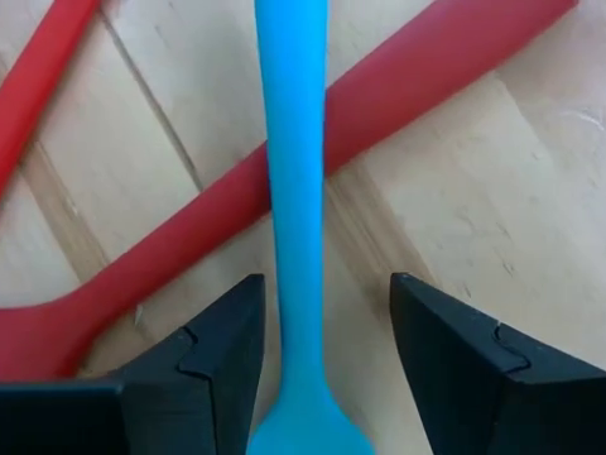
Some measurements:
From the jaws, how far left or right is the slim blue utensil at (306, 427) (millimeters)?
=> 8 millimeters left
From the jaws, how far left or right is the red slotted spatula at (25, 343)?
a: 86 millimeters left
b: 86 millimeters right
=> a
Give the depth of the red slotted spatula at (25, 343) relative to the camera.
a: 58 millimeters
b: 29 millimeters
c: 113 millimeters
d: 222 millimeters
=> c
